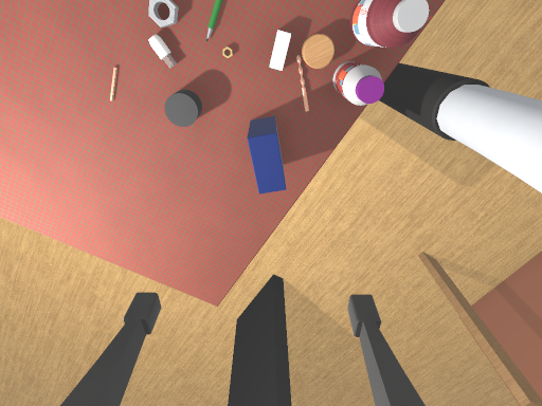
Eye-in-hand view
How far into the scene is the block at 279,50, counting from the camera? Round it.
Answer: Approximately 42 cm.
Camera-to-surface at 147,281 range? Round it.
Answer: Approximately 187 cm.
Please tell me the depth of the pen at 214,17 as seen from the camera. Round it.
Answer: Approximately 40 cm.
the depth at the box at 266,154? Round it.
Answer: Approximately 41 cm.
What is the depth value of the cylinder at 183,108? Round it.
Answer: Approximately 44 cm.
Along the viewing direction, how far away is the bottle at 358,82? Round it.
Answer: Approximately 36 cm.
From where the camera sits, does the surface at 58,234 lie nearer than the surface at 94,114?
Answer: Nope.
